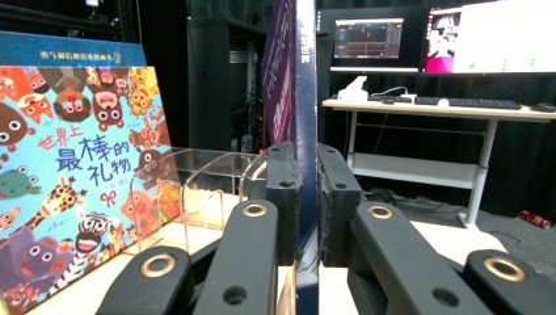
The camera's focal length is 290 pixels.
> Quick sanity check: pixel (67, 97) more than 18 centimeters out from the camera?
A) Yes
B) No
A
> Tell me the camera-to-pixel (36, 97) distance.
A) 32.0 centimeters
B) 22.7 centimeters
A
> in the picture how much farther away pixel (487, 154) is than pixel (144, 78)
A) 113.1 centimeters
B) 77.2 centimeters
A
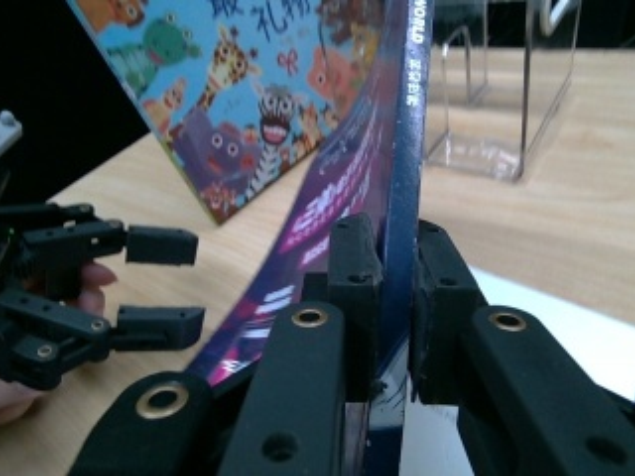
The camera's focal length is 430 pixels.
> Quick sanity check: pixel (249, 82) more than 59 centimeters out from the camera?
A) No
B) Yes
A
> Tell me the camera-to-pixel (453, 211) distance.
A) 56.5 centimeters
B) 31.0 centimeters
B
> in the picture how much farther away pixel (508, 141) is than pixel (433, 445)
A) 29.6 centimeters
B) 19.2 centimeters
B
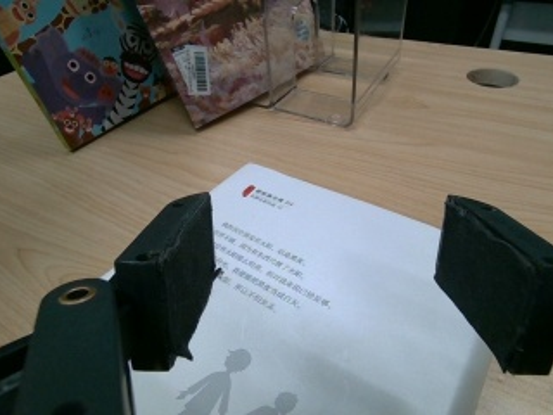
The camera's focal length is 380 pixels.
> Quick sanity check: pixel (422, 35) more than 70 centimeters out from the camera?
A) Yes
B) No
A
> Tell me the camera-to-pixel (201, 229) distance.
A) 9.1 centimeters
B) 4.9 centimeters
A
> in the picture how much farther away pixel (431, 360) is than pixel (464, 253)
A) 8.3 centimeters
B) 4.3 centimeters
B
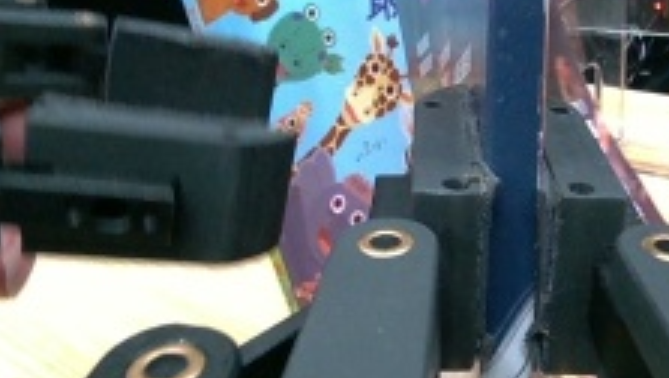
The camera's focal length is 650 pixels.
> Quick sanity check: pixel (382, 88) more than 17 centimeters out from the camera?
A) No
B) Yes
B
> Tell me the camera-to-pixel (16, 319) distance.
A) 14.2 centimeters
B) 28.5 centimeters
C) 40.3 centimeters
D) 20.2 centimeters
C
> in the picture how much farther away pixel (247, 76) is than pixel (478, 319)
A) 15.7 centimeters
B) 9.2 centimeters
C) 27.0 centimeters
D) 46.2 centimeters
B
